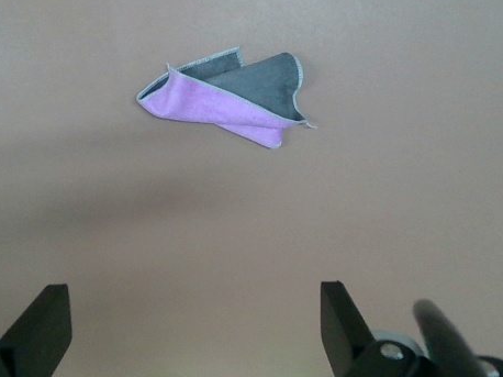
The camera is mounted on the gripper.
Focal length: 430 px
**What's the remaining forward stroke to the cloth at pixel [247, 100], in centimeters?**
42.2 cm.

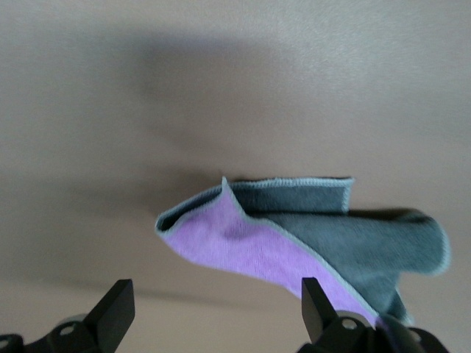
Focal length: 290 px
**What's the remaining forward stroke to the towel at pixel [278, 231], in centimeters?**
5.1 cm.

